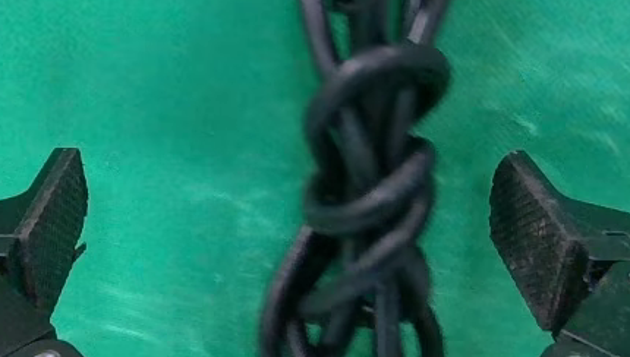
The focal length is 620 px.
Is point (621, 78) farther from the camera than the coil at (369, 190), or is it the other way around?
It would be point (621, 78).
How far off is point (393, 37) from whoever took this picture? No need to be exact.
I'd say 0.14 metres.
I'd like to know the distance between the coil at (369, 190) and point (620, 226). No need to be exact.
Around 0.05 metres.
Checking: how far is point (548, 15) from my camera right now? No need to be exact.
Looks like 0.16 metres.
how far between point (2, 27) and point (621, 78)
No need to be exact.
Around 0.16 metres.
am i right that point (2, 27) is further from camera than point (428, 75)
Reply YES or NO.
YES
